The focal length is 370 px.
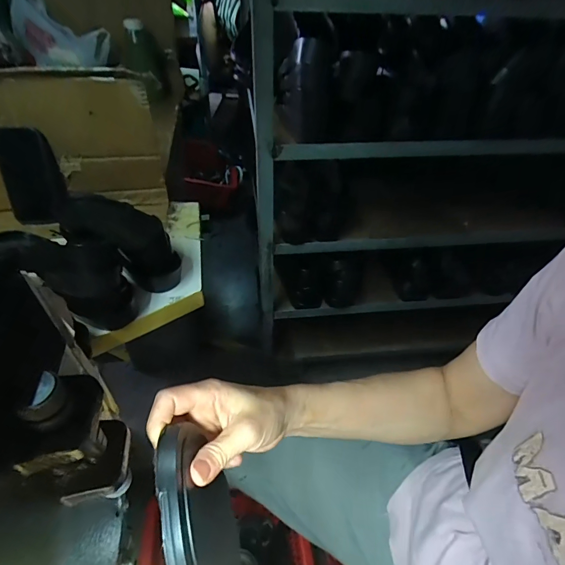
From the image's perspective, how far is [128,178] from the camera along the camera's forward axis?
0.70 m

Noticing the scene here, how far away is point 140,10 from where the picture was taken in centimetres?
110.6

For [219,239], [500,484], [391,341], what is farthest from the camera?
[219,239]

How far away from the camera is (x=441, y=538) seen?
0.38m

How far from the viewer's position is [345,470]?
0.53 metres

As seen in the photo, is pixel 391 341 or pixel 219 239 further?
pixel 219 239

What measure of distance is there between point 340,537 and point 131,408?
3.203 feet

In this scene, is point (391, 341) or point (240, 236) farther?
point (240, 236)

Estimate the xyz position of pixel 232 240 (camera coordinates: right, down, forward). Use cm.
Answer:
(-21.2, -18.0, 156.6)

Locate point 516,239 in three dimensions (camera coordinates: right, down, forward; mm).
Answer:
(574, -106, 897)

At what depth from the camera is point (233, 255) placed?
61.32 inches

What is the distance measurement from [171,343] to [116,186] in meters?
0.62

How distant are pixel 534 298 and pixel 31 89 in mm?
766

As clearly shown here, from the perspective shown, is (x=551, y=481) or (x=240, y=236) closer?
(x=551, y=481)

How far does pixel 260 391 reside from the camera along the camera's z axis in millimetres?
323

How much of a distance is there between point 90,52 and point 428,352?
1369 mm

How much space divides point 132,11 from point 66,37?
8.30 inches

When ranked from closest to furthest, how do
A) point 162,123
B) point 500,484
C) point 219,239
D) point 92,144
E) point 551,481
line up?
point 551,481
point 500,484
point 92,144
point 162,123
point 219,239

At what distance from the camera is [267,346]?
1.09m

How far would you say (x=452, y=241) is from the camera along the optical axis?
873 millimetres

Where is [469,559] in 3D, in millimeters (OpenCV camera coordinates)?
(180, 267, 353)

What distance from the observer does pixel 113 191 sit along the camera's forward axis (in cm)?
71.5

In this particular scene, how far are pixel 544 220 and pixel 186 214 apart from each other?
2.700 ft
